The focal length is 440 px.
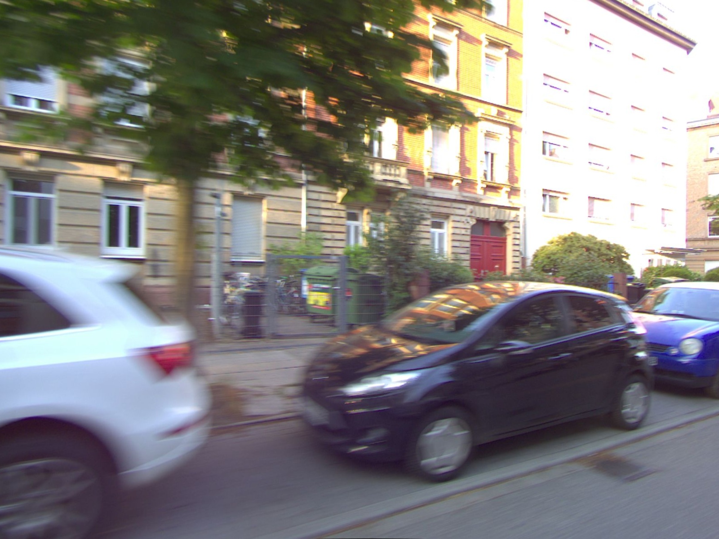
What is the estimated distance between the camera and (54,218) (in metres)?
12.2

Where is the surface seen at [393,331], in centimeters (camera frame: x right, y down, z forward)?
(32, 54, 401)

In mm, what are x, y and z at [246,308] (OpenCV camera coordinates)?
(-2277, 769, 9053)

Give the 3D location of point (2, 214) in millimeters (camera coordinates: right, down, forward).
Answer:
(-9363, -1398, 11888)

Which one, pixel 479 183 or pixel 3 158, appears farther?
pixel 479 183

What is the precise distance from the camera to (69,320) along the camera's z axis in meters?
2.37

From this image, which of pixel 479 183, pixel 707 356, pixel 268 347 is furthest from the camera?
pixel 479 183

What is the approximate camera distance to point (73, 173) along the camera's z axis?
1245 centimetres

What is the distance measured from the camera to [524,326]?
4503 millimetres

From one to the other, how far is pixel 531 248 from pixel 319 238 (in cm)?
1029

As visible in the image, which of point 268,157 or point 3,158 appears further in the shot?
point 3,158

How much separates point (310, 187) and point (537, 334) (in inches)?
494

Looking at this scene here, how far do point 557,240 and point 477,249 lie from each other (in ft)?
12.0

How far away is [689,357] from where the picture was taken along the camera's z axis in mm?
5495

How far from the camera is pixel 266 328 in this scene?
9.10 meters

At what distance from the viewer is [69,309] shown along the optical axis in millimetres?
2421

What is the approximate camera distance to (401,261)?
9.66 meters

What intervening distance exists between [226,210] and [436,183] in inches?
347

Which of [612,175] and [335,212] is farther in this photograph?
[612,175]

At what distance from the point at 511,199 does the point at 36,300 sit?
20.8 metres

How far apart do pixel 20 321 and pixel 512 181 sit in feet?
69.1

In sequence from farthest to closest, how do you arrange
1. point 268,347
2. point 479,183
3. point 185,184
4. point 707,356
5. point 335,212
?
1. point 479,183
2. point 335,212
3. point 268,347
4. point 707,356
5. point 185,184

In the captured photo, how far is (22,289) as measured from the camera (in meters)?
2.40
